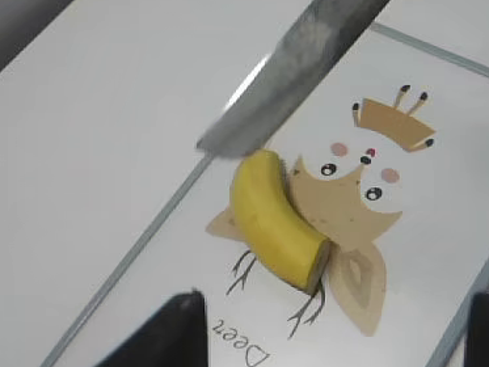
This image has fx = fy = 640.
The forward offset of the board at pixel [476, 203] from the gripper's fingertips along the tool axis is 27.4 centimetres.
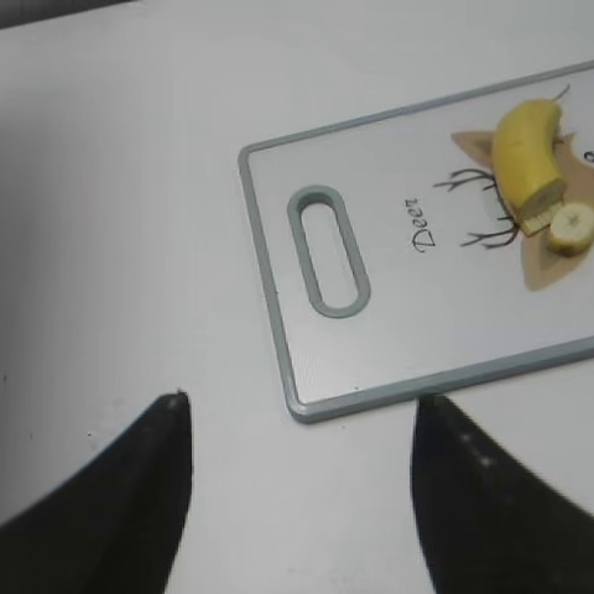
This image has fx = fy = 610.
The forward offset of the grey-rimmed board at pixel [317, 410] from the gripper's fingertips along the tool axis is 18.7 centimetres.
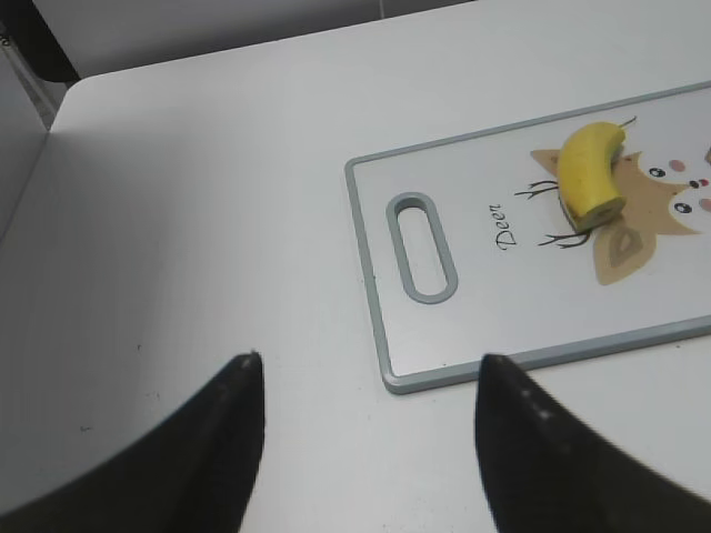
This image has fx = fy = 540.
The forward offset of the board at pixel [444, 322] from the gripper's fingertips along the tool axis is 22.4 centimetres.
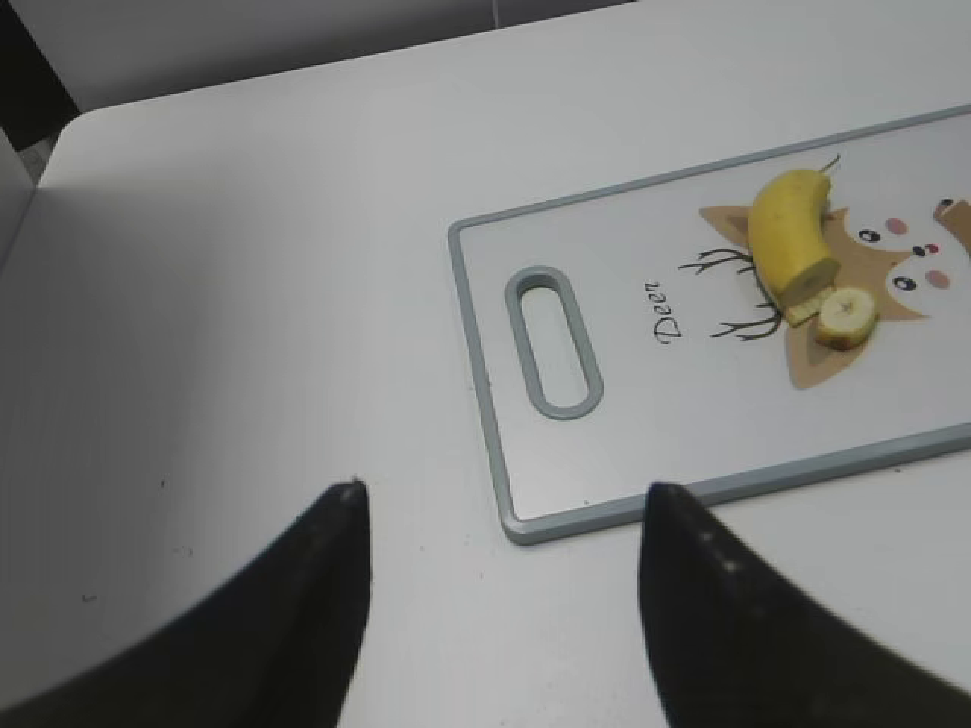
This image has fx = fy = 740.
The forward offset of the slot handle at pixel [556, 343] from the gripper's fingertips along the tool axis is 28.1 centimetres.
